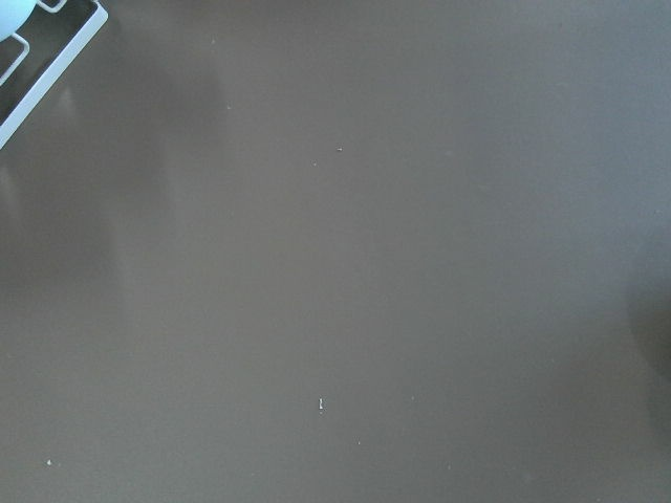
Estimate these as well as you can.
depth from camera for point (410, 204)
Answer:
Point (410, 204) sits about 14.9 inches away.
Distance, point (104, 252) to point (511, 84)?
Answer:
Approximately 13.4 inches.
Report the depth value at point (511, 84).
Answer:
I'd say 15.0 inches.
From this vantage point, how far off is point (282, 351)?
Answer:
I'd say 14.7 inches.
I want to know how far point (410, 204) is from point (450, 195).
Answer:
Straight line: 1.3 inches.
